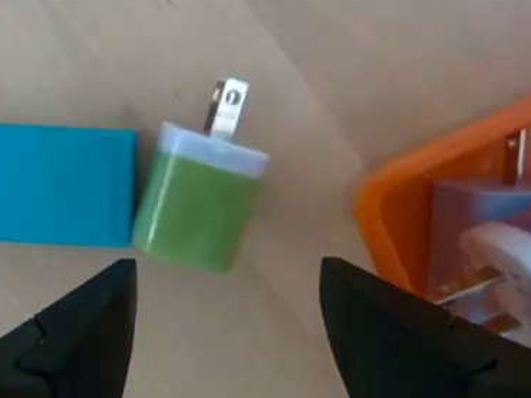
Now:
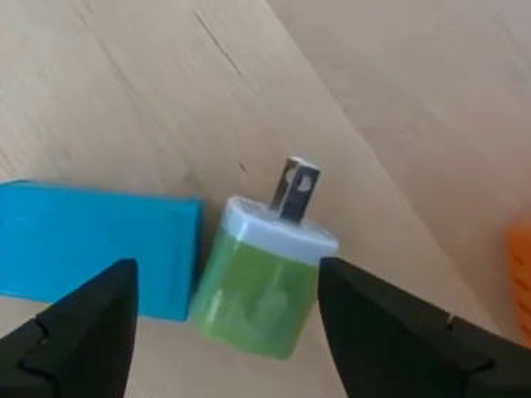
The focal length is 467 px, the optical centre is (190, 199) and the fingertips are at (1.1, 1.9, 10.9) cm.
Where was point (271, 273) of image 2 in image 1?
[209, 188]
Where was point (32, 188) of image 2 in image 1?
out of view
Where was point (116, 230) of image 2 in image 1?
[53, 164]
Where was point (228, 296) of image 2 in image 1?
[168, 215]
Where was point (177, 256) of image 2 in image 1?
[116, 184]
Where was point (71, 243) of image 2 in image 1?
[6, 178]
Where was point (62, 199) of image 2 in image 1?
out of view
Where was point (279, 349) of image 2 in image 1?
[220, 261]
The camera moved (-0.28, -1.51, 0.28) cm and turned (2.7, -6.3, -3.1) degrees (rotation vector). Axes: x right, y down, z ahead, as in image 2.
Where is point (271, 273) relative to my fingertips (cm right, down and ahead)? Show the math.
In image 1: (209, 188)
Lens distortion: small
Without the rotation = (209, 188) rotated by (-2.7, 6.3, 3.1) degrees = (261, 212)
Shift in y = 212 - 273 = -61 px
Pixels from centre = 212 - 199 = 13 px
Depth = (focal length · move down - pixels from centre · move ahead) / shift = (467 · (-1.51) - 13 · 0.28) / (-61) = (-705.17 - 3.64) / (-61) = -708.81 / (-61) = 11.6 cm
Right of the camera = (x - centre x) · depth / focal length = (271 - 190) · 11.6 / 467 = 2.0 cm
Down from the camera = (y - centre y) · depth / focal length = (273 - 199) · 11.6 / 467 = 1.8 cm
From the fingertips = (right, down, depth) - fingertips = (2.0, 1.8, 11.6) - (1.1, 1.9, 10.9) = (0.9, -0.1, 0.7) cm
Would the fingertips close on that exact spot? maybe
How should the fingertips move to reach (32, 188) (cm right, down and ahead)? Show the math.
In image 1: out of view, so can't triangulate
Depth ≈ 13.7 cm
Right of the camera = (x - centre x) · depth / focal length = (32 - 190) · 13.7 / 467 = -4.6 cm
Down from the camera = (y - centre y) · depth / focal length = (188 - 199) · 13.7 / 467 = -0.3 cm
From the fingertips = (right, down, depth) - fingertips = (-4.6, -0.3, 13.7) - (1.1, 1.9, 10.9) = (-5.7, -2.2, 2.8) cm
Would the fingertips close on that exact spot? no
